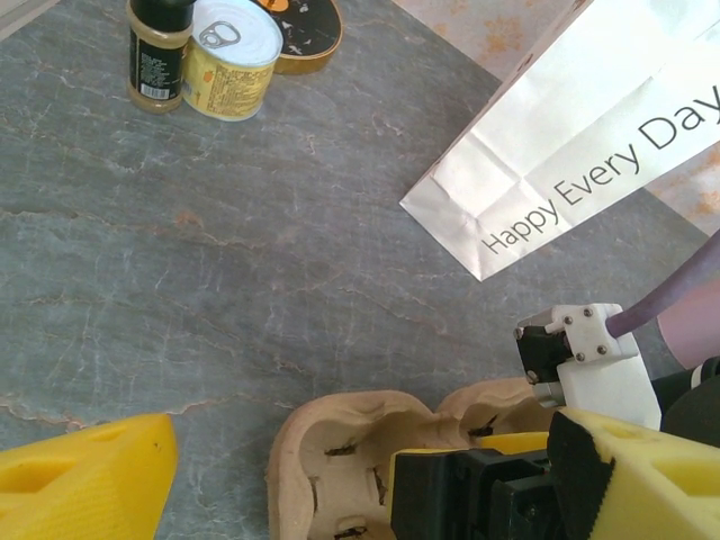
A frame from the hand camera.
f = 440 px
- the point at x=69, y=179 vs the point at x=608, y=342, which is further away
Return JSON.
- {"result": "point at x=69, y=179"}
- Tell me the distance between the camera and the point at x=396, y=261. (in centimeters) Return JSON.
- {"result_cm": 39.3}
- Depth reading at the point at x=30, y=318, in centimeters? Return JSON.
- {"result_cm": 25.2}
